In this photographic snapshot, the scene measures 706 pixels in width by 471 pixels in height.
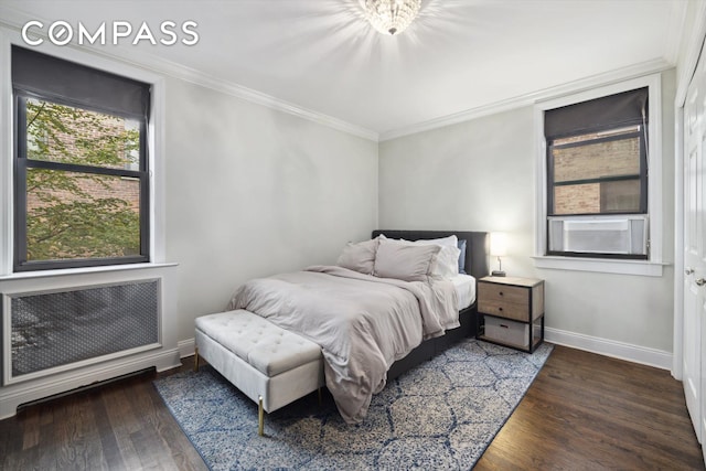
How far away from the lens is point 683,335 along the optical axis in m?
2.35

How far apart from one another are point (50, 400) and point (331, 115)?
372 centimetres

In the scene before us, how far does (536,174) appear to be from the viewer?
3314mm

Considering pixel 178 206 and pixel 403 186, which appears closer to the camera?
pixel 178 206

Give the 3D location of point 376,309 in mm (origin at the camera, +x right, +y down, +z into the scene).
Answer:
(165, 515, 2207)

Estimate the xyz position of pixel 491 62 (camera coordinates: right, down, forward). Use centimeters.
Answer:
(118, -148, 270)

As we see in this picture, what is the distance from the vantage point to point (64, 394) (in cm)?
223

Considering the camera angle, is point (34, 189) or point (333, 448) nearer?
point (333, 448)

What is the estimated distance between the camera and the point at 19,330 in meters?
2.06

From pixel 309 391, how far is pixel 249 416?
1.41 feet

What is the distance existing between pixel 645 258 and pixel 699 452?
165 cm

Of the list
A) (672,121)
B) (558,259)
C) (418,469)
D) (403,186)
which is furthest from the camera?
(403,186)

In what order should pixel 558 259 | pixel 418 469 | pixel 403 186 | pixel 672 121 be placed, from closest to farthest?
pixel 418 469, pixel 672 121, pixel 558 259, pixel 403 186

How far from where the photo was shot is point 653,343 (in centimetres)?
271

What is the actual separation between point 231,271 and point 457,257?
238 centimetres

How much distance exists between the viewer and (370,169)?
473 centimetres

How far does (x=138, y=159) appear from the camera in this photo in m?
2.77

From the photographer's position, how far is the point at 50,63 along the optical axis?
230 centimetres

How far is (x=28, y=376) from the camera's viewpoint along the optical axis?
6.83 ft

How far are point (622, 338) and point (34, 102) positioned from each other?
5150 mm

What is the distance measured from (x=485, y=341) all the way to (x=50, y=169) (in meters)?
4.04

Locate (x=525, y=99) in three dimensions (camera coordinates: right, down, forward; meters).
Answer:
(1.84, -1.44, 3.37)

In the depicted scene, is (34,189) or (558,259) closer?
(34,189)
